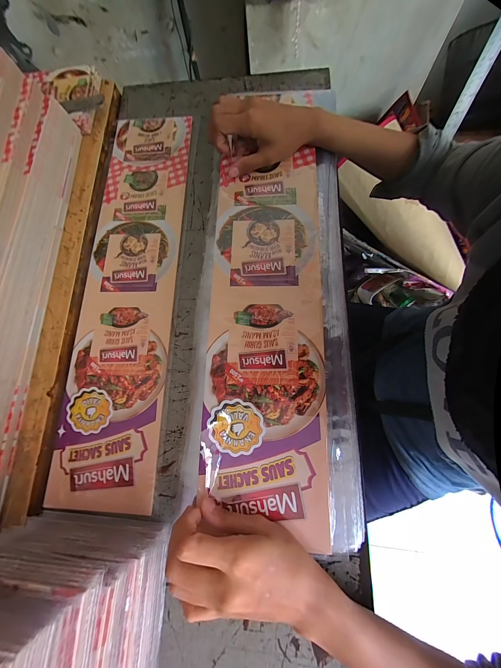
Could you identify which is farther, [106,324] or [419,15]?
[419,15]

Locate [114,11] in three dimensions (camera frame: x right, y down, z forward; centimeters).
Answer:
(-34.5, -81.8, 63.4)

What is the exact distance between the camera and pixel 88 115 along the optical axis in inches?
15.15

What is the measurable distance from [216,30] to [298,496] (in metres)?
1.111

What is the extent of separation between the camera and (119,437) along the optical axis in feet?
0.949

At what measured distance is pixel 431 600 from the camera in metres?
0.844

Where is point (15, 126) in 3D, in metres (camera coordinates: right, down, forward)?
(-0.281, -0.248, 0.298)

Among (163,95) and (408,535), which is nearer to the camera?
(163,95)

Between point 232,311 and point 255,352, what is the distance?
0.171ft

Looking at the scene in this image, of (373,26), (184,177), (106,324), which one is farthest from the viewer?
(373,26)

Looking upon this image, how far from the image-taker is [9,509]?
10.79 inches

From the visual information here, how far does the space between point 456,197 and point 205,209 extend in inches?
12.56

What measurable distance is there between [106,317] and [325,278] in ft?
0.917

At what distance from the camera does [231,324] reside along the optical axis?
0.274m

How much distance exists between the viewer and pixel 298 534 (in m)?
0.230

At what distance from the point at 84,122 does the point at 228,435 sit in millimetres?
505

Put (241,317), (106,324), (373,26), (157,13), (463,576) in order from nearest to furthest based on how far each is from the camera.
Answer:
(241,317)
(106,324)
(373,26)
(157,13)
(463,576)

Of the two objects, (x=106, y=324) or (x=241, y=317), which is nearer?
(x=241, y=317)

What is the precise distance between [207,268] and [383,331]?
1.217 ft

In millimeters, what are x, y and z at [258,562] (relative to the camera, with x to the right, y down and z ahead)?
(6, 171, 188)

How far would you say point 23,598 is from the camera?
0.510ft

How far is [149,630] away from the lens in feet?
0.693

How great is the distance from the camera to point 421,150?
0.319 meters
